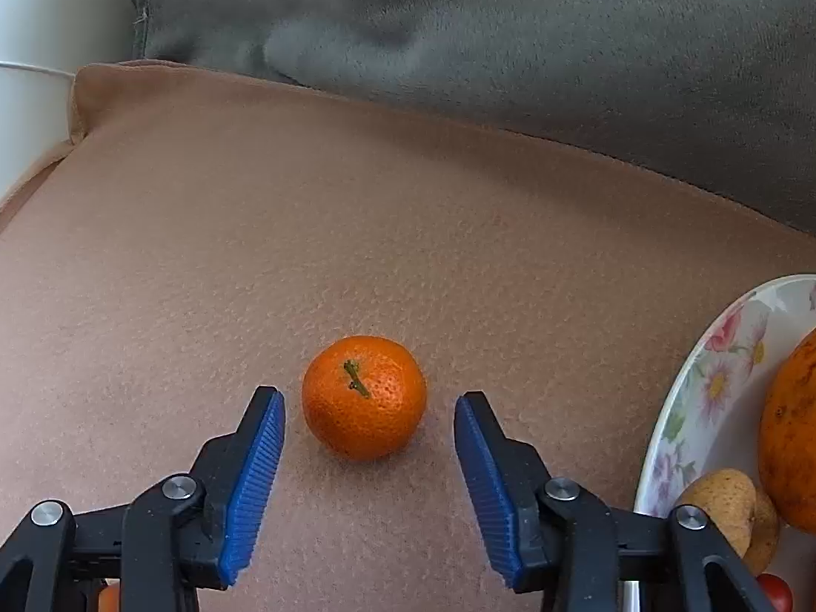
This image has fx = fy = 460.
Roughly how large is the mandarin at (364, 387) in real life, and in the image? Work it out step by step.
Actual size ~ 3.7 cm
Edge pixels: (364, 335), (364, 461)
Size in pixels = 461 - 335 = 126 px
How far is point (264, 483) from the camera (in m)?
0.094
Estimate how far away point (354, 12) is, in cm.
18.6
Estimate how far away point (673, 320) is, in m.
0.138
